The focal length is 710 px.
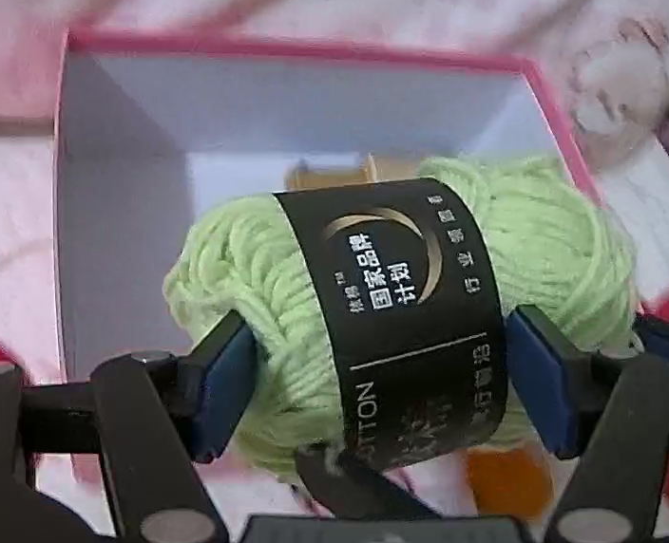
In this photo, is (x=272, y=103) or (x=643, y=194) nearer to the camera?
(x=272, y=103)

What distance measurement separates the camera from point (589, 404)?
0.336 feet

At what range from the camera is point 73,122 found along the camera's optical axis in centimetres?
38.1

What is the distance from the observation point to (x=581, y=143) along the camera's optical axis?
1.627ft

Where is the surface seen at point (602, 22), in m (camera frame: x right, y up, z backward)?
(0.183, 0.167, -0.436)

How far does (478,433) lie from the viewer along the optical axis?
0.146 m

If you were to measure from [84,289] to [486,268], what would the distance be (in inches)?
11.44

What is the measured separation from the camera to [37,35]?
1.080 ft

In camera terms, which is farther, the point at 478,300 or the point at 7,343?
the point at 7,343

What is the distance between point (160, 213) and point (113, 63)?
0.101 metres

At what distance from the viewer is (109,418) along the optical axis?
84mm

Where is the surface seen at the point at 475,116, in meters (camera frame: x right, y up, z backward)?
(0.094, 0.103, -0.457)

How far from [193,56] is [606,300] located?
0.894 feet

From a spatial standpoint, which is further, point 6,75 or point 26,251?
point 26,251

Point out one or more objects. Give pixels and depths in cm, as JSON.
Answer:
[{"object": "pink box", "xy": [295, 55], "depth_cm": 37.0}, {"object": "green yarn ball", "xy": [404, 303], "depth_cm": 13.6}]

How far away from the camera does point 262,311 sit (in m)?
0.134

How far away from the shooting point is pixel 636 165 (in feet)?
1.829

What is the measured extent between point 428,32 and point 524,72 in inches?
2.70
